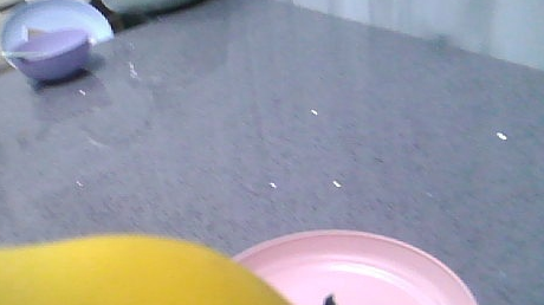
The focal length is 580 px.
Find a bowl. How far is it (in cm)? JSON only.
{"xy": [56, 56], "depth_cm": 90.2}
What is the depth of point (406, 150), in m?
0.586
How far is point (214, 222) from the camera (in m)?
0.551
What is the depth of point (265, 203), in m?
0.560
